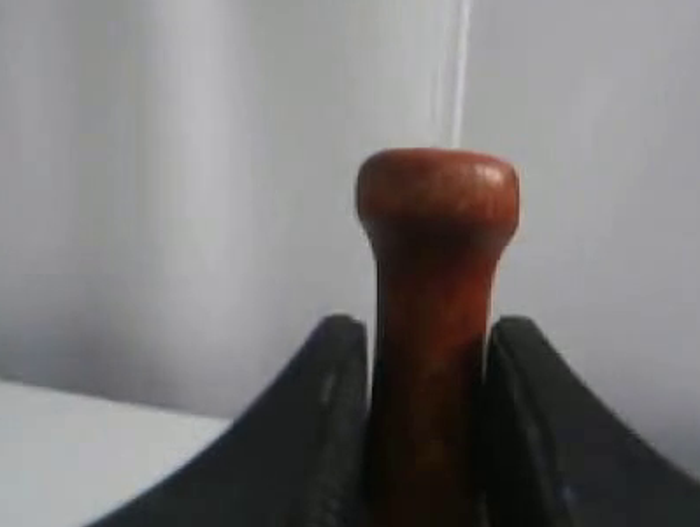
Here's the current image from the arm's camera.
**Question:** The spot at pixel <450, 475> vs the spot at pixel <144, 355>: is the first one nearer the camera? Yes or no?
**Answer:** yes

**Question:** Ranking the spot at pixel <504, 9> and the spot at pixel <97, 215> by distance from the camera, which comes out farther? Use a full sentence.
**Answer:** For the spot at pixel <504, 9> versus the spot at pixel <97, 215>, the deeper object is the spot at pixel <97, 215>.

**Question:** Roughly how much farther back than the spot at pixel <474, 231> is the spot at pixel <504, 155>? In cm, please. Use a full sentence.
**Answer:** The difference in camera distance, the spot at pixel <504, 155> minus the spot at pixel <474, 231>, is 55.3 cm.

